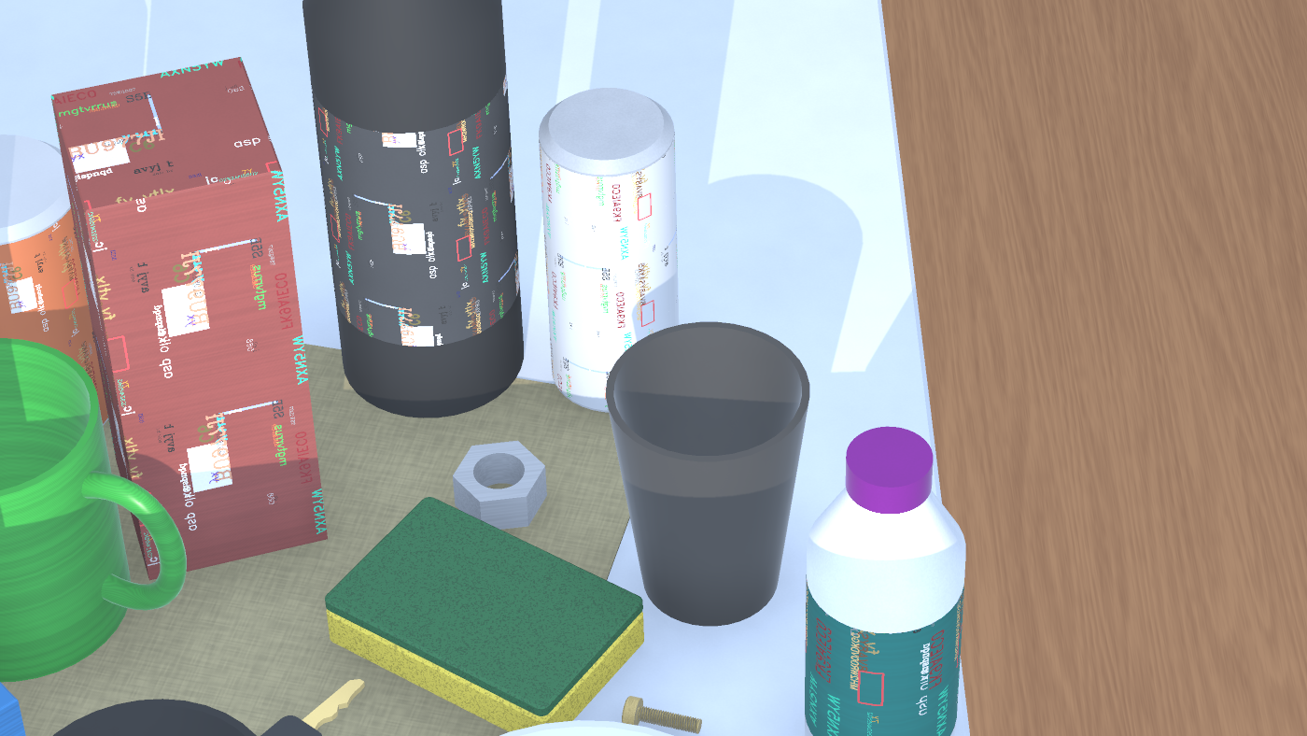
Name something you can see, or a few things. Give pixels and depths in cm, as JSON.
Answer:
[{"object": "bottle", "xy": [884, 598], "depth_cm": 119.2}, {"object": "box", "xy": [195, 307], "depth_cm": 126.2}]

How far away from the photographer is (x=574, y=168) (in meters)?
1.32

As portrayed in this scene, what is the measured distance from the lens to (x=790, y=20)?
5.268 feet

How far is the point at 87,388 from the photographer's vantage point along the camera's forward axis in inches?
50.61

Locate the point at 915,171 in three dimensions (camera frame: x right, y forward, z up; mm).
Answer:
(211, 2773, 159)

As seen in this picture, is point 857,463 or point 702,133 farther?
point 702,133

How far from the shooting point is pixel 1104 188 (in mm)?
2752

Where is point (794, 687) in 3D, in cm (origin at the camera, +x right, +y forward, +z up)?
(5.3, 130.0, -12.1)

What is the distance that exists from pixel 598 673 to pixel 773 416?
0.12 m

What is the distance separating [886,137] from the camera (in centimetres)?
154.1

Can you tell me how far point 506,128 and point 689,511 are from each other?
0.18 metres

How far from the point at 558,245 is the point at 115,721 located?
0.28m

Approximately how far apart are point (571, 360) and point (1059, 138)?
146.3 centimetres

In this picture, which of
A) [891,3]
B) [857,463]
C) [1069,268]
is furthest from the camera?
[891,3]

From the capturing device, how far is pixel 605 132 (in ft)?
4.37

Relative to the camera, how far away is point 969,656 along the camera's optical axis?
2.39m

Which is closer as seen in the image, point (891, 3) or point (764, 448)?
point (764, 448)

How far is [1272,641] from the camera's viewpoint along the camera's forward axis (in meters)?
2.39
